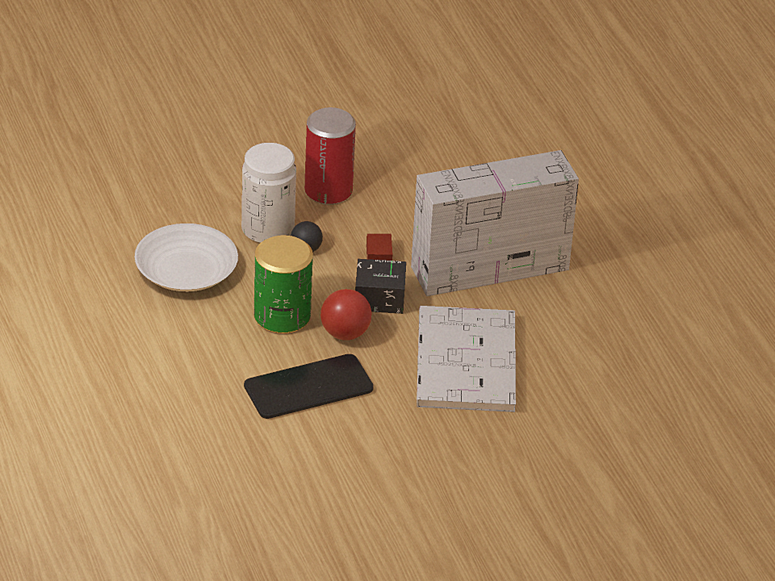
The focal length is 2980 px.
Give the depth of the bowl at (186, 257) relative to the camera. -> From where the picture was taken, the bowl at (186, 257) is about 3.95 metres away.
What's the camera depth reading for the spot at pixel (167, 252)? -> Seen from the camera, the spot at pixel (167, 252) lies at a depth of 3.95 metres.
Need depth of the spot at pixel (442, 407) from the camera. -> The distance from the camera to the spot at pixel (442, 407) is 3.75 metres.
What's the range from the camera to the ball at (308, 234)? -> As far as I can tell, the ball at (308, 234) is 3.94 metres from the camera.
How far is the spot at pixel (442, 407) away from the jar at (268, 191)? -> In the real scene, the spot at pixel (442, 407) and the jar at (268, 191) are separated by 0.40 metres, point to point.
